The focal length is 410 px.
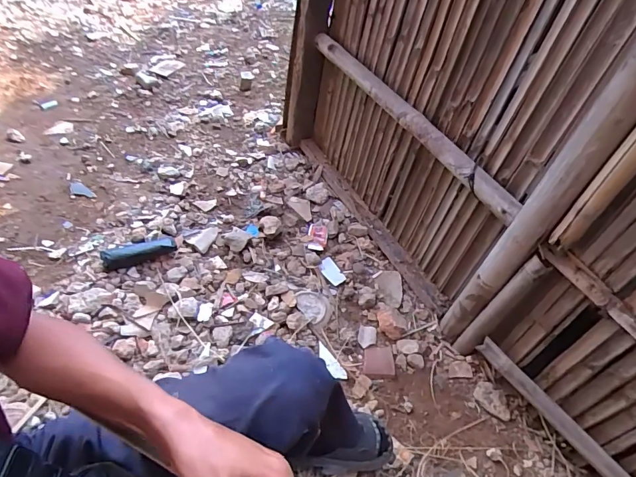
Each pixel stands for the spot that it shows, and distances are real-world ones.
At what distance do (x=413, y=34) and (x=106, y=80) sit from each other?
1672 mm

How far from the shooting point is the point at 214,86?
7.095ft

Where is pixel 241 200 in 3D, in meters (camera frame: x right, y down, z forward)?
(-0.287, -0.144, 1.543)

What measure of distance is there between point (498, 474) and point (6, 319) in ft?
3.564

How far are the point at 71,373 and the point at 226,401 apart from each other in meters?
0.161

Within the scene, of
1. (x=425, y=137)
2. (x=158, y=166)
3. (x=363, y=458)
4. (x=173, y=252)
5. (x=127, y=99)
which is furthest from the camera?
(x=127, y=99)

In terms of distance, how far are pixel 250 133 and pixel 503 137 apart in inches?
46.15

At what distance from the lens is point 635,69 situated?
27.03 inches

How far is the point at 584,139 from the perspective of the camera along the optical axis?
78.6 cm

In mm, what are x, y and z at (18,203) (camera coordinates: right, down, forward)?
(-1033, -121, 1418)

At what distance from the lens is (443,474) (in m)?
0.985

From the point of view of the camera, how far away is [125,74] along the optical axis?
6.985ft

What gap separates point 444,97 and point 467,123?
114 mm

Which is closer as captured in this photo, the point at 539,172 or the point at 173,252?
the point at 539,172

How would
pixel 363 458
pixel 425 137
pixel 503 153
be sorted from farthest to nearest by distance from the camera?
pixel 425 137 → pixel 503 153 → pixel 363 458

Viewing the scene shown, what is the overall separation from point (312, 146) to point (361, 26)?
548mm

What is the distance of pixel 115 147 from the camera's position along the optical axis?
5.596 ft

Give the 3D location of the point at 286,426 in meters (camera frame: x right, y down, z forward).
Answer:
(-0.037, 0.217, 0.475)

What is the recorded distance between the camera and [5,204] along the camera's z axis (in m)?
1.399

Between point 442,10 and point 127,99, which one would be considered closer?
point 442,10

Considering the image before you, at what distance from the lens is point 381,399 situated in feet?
3.556

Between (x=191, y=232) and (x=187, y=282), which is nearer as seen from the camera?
(x=187, y=282)

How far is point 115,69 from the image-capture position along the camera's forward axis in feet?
7.233
